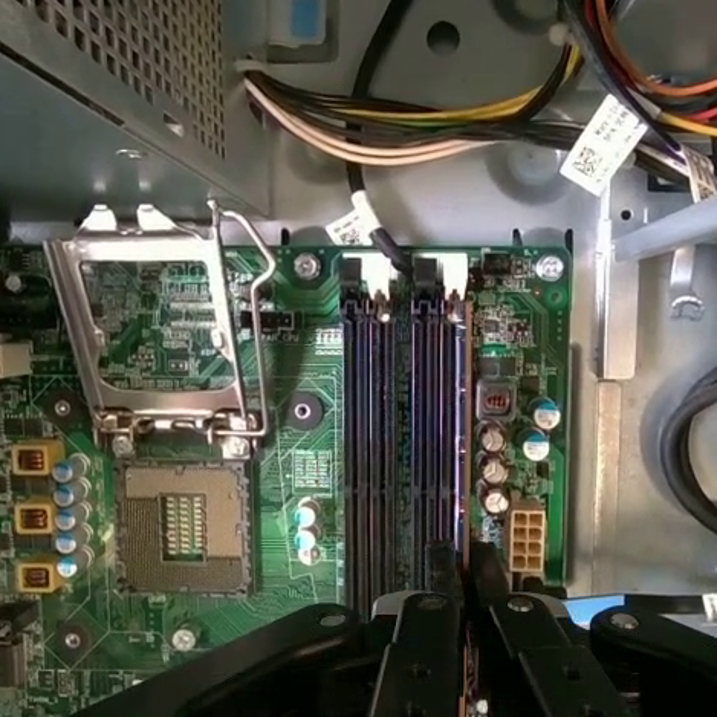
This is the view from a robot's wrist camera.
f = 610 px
Q1. Could a parallel gripper set to 60mm close around the open processor socket? True or false?
A1. True.

Q2. camera to the open processor socket distance pls
A2. 188mm from the camera.

Q3. please estimate depth for the green motherboard
A3. I'd estimate 192mm.

